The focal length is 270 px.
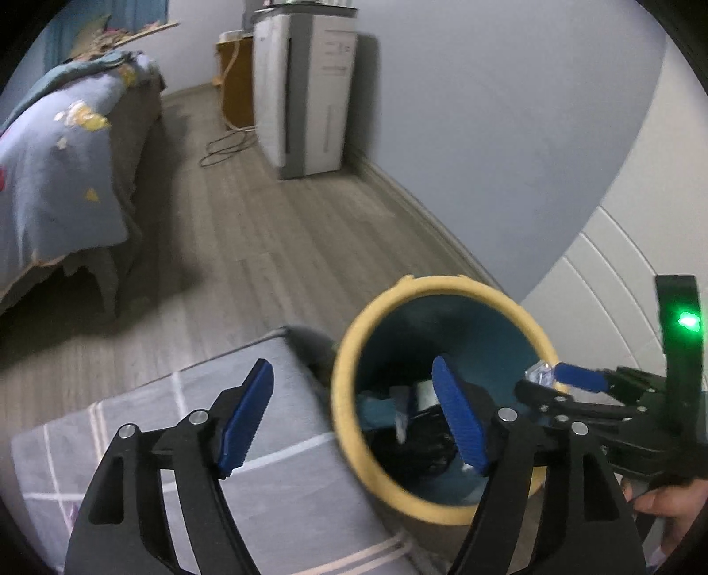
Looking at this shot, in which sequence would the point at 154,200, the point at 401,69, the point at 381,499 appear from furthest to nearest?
the point at 154,200
the point at 401,69
the point at 381,499

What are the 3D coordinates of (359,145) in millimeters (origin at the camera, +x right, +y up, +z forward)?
(18, 518, 859)

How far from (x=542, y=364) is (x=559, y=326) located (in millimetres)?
177

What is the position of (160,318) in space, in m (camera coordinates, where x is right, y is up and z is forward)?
(-0.434, -0.058, 0.495)

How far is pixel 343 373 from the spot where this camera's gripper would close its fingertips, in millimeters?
96

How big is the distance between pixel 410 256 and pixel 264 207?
44.3 cm

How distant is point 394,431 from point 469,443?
1.028ft

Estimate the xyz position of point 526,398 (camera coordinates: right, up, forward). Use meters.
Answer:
(0.125, -0.078, 0.159)

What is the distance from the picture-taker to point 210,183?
806 millimetres

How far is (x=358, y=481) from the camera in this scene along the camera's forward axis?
19.1 centimetres

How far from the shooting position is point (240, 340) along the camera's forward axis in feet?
1.642

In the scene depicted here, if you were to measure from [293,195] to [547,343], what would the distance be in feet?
2.525

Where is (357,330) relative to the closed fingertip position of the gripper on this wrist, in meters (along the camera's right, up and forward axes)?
(0.002, 0.000, 0.115)

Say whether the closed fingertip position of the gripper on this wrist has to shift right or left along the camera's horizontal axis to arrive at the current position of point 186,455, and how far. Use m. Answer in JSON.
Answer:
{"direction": "left", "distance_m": 0.046}

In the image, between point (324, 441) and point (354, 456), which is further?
point (324, 441)

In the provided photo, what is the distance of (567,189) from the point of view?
0.340m

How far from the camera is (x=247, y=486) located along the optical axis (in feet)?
0.581

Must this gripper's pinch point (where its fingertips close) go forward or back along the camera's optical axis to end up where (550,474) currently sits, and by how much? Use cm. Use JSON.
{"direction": "back", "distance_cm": 7.3}

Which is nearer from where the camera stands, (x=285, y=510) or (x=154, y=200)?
(x=285, y=510)

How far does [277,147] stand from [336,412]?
828 millimetres

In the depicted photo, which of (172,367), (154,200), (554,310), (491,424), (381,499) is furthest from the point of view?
(154,200)

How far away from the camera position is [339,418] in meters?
0.197

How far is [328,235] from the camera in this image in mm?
706

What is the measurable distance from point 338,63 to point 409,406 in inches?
34.82

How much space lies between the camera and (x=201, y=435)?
0.064 meters

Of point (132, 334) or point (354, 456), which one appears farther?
point (132, 334)

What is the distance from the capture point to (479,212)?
54.9 cm
